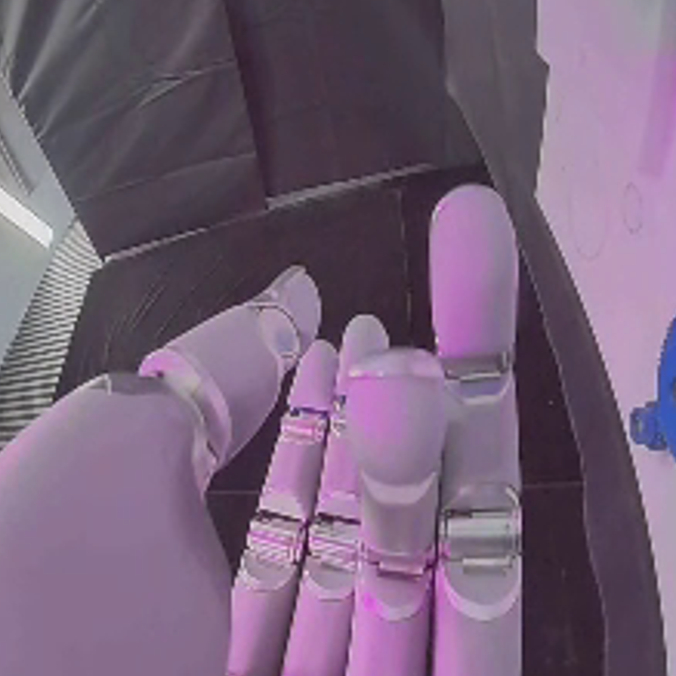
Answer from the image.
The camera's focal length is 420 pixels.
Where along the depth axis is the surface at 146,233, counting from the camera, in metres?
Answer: 1.277m.
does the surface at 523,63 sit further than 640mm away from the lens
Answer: No.
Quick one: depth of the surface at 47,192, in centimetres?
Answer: 182.8cm.
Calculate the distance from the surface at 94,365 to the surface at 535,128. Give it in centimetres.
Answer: 108.5cm.
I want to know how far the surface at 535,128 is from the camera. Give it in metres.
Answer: 0.364m.
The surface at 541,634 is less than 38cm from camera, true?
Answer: No.
